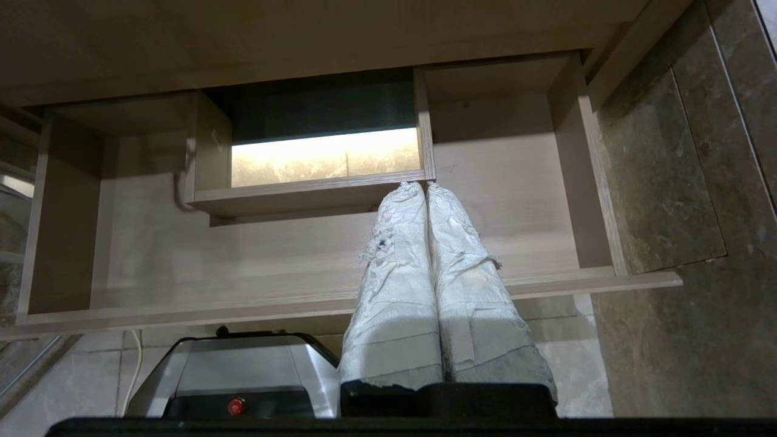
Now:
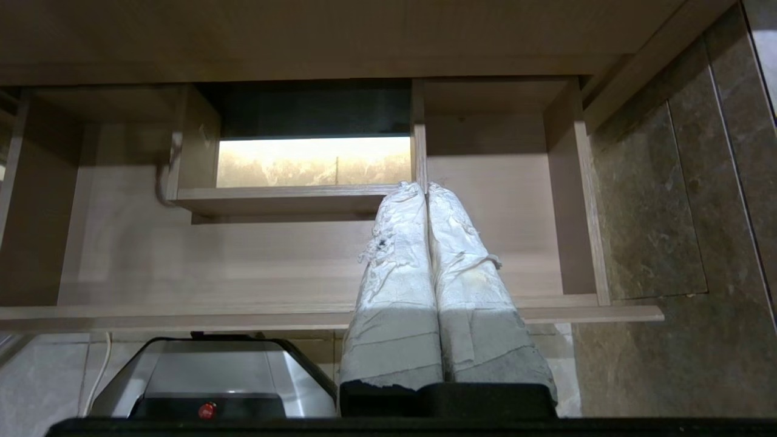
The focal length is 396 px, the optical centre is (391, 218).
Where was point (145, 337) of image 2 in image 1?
[173, 339]
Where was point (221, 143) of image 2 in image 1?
[233, 147]
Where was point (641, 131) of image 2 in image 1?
[647, 101]
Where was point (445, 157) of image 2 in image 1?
[452, 143]
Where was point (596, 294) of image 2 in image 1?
[612, 266]
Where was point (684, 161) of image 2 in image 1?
[692, 125]
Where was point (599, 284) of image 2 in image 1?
[615, 256]
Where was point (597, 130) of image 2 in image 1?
[604, 105]
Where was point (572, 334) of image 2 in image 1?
[594, 314]
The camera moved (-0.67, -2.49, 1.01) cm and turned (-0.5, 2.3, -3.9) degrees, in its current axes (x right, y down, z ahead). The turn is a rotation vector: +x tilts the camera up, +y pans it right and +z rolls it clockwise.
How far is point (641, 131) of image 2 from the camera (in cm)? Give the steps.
Match in image 1: (647, 101)
Lens distortion: small
Corrected for the turn = (647, 101) rotated by (0.5, -2.3, 3.9) degrees = (633, 117)
Parallax in y = 117 - 131 = -14 px
Pixels from centre = 117 - 218 = -101 px
Depth = (focal length * move down - pixels from centre * move ahead) / parallax = (396 * (-2.49) - (-101) * 1.01) / (-14) = (-986.04 - (-102.01)) / (-14) = -884.03 / (-14) = 63.1 cm
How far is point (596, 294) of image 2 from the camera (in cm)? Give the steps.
Match in image 1: (612, 266)
Lens distortion: small
Corrected for the turn = (612, 266) rotated by (0.5, -2.3, 3.9) degrees = (588, 276)
Parallax in y = 276 - 294 = -18 px
Pixels from centre = 276 - 218 = 58 px
Depth = (focal length * move down - pixels from centre * move ahead) / parallax = (396 * (-2.49) - 58 * 1.01) / (-18) = (-986.04 - 58.58) / (-18) = -1044.62 / (-18) = 58.0 cm
